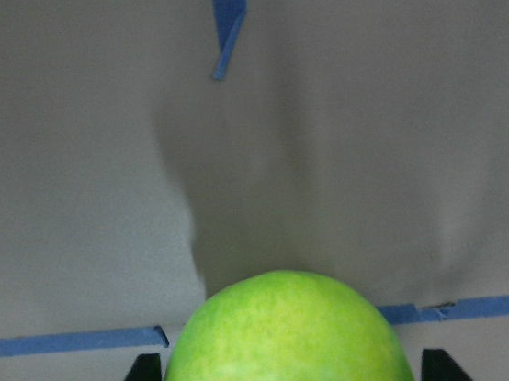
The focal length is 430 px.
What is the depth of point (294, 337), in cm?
13.0
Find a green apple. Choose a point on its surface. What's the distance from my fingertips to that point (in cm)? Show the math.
Where the fingertips would meet: pixel (288, 361), depth: about 16.0 cm
Green apple: pixel (287, 349), depth: about 12.8 cm
Forward = object depth - fingertip depth = 12.8 - 16.0 = -3.2 cm
Right of the fingertips: about -0.3 cm
Down from the fingertips: about -1.5 cm
Straight-line distance = sqrt(forward^2 + right^2 + down^2) = sqrt((-3.2)^2 + (-0.3)^2 + (-1.5)^2) = 3.5 cm
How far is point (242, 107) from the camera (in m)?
0.14
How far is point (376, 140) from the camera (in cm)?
14.0
